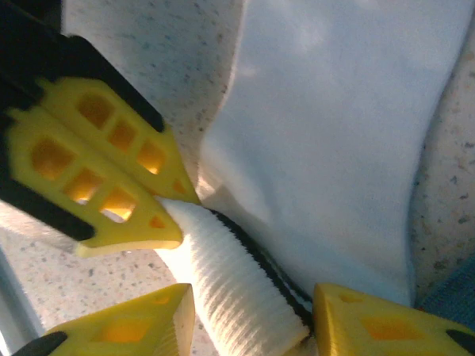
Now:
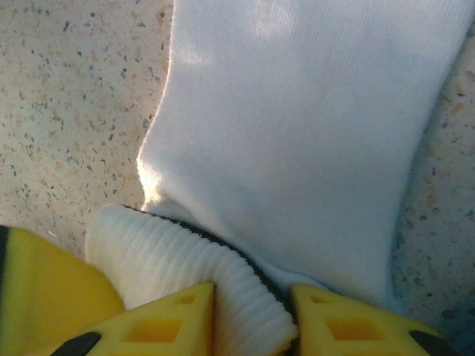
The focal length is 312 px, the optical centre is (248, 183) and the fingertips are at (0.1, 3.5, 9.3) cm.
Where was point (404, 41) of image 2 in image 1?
[414, 56]
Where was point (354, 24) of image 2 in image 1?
[375, 43]
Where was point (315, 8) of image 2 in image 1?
[346, 33]
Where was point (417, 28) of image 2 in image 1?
[424, 46]
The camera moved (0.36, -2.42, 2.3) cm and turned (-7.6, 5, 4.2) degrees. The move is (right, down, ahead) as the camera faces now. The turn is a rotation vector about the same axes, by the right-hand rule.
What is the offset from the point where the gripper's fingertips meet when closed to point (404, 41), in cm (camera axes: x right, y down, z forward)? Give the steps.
Same point in image 1: (414, 56)
Lens distortion: small
Corrected for the turn = (414, 56) rotated by (7.6, -5, -4.2) degrees = (379, 0)
Shift in y = 0 − 41 = -41 px
Pixels from centre = 0 − 183 = -183 px
Depth = (focal length × move down − pixels from centre × move ahead) ÷ shift = (312 × (-2.42) − (-183) × 2.3) ÷ (-41) = (-755.04 − (-420.9)) ÷ (-41) = -334.14 ÷ (-41) = 8.1 cm
Right of the camera = (x − centre x) × depth ÷ focal length = (404 − 248) × 8.1 ÷ 312 = 4.0 cm
Down from the camera = (y − centre y) × depth ÷ focal length = (41 − 183) × 8.1 ÷ 312 = -3.7 cm
Offset = (right, down, depth) − fingertips = (4.0, -3.7, 8.1) − (0.1, 3.5, 9.3) = (3.9, -7.2, -1.2) cm
Between the fingers? no
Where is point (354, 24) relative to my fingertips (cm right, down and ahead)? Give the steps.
Same point in image 1: (375, 43)
Lens distortion: small
Corrected for the turn = (375, 43) rotated by (7.6, -5, -4.2) degrees = (340, -13)
Shift in y = -13 − 24 = -37 px
Pixels from centre = -13 − 183 = -196 px
Depth = (focal length × move down − pixels from centre × move ahead) ÷ shift = (312 × (-2.42) − (-196) × 2.3) ÷ (-37) = (-755.04 − (-450.8)) ÷ (-37) = -304.24 ÷ (-37) = 8.2 cm
Right of the camera = (x − centre x) × depth ÷ focal length = (354 − 248) × 8.2 ÷ 312 = 2.8 cm
Down from the camera = (y − centre y) × depth ÷ focal length = (24 − 183) × 8.2 ÷ 312 = -4.2 cm
Offset = (right, down, depth) − fingertips = (2.8, -4.2, 8.2) − (0.1, 3.5, 9.3) = (2.7, -7.7, -1.1) cm
Between the fingers? no
